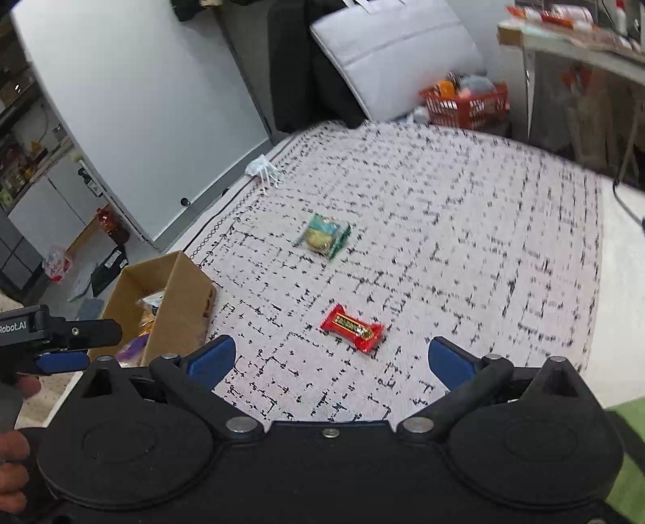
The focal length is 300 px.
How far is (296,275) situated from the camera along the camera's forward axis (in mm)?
413

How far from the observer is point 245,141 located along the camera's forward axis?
157.4cm

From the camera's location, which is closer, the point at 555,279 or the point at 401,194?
the point at 555,279

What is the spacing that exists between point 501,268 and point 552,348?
11.2 cm

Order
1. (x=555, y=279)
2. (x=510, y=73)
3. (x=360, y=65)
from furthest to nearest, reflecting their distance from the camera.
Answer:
(x=360, y=65) → (x=510, y=73) → (x=555, y=279)

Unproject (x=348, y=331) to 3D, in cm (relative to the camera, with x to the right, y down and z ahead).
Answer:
(1.9, 7.1, 31.7)

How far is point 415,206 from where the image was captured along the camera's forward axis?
0.420 m

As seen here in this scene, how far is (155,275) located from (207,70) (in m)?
1.335

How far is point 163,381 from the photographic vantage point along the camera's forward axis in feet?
0.227

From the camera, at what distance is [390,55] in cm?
52.6

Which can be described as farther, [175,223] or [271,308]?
[175,223]

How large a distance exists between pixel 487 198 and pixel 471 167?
82 millimetres

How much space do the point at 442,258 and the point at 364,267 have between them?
0.099m

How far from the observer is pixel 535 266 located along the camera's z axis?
0.298 metres

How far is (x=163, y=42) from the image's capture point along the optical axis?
0.962 metres

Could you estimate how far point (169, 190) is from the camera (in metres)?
1.336

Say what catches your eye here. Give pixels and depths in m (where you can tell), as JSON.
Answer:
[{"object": "desk", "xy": [581, 53]}, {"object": "red basket", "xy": [467, 105], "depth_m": 0.470}]

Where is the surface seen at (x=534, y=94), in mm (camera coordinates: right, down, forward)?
(579, -486, 606)
